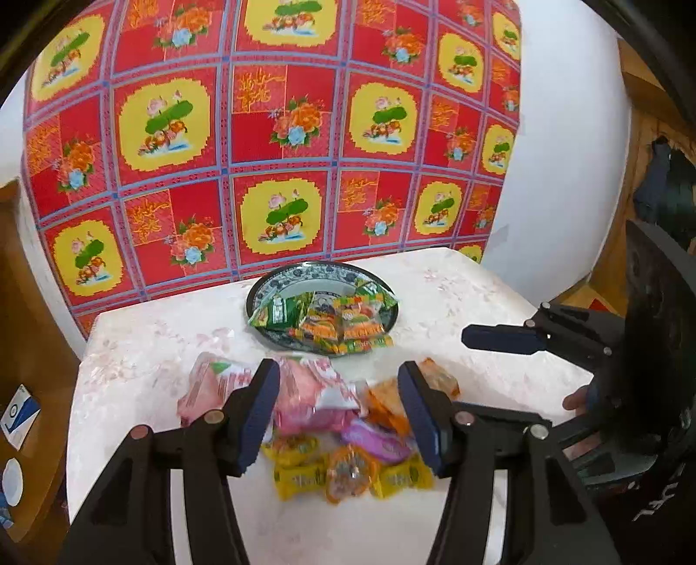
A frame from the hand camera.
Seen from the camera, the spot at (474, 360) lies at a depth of 26.4 cm.
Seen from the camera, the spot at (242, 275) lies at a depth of 37.3 cm.
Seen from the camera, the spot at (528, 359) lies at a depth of 26.0 cm.
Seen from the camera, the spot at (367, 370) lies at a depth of 25.1 cm.
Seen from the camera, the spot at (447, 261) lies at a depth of 43.8 cm.
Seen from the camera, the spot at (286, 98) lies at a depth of 25.1 cm.
